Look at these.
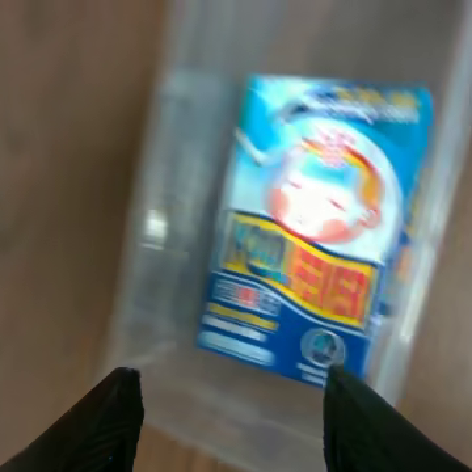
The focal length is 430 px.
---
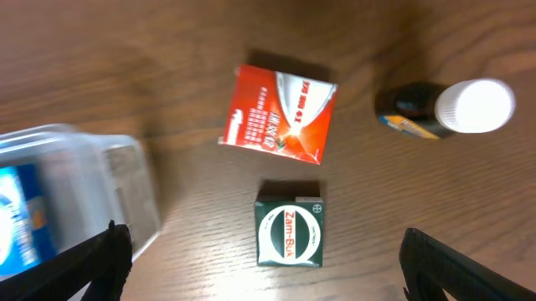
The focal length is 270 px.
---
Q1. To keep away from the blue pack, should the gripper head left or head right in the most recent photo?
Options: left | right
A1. right

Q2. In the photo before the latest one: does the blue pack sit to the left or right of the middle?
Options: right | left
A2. right

